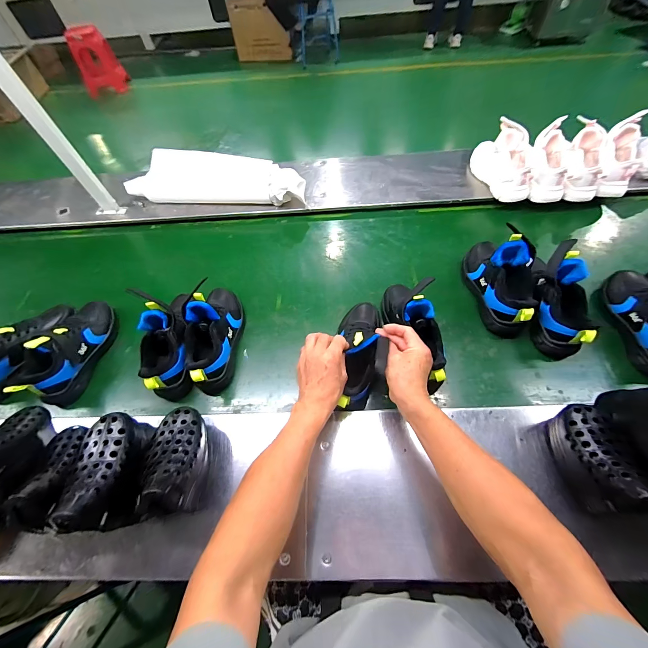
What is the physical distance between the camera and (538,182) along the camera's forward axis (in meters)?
0.753

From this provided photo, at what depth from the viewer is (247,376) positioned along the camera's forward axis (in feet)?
1.996

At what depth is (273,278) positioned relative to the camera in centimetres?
73.1

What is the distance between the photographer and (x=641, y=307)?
0.579m

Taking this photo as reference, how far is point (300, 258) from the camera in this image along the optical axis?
76.9cm

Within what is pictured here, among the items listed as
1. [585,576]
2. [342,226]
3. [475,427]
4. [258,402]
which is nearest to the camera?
[585,576]

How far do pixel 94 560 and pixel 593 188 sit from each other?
132.0 centimetres

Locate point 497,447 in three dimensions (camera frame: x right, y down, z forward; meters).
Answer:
(0.293, 0.208, 0.487)

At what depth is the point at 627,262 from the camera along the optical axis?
0.711 m

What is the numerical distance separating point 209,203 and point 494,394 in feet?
2.904

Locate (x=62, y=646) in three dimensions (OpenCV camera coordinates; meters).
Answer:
(-0.897, 1.104, 0.988)

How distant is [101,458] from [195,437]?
118 millimetres

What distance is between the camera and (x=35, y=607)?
33.27 inches

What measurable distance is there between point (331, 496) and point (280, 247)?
59.8cm

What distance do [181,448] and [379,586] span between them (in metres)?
0.370

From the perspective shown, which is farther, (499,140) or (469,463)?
(499,140)

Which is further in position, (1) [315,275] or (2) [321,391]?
(1) [315,275]

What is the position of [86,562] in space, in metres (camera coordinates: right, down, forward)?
(-0.367, 0.368, 0.446)

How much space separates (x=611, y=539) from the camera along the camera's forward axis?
1.593ft

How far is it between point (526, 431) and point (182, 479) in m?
0.547

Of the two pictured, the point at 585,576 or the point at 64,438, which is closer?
the point at 585,576

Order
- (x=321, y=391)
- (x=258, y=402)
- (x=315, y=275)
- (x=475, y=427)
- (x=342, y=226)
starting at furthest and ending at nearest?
(x=342, y=226)
(x=315, y=275)
(x=258, y=402)
(x=475, y=427)
(x=321, y=391)

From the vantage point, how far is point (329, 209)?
2.830ft
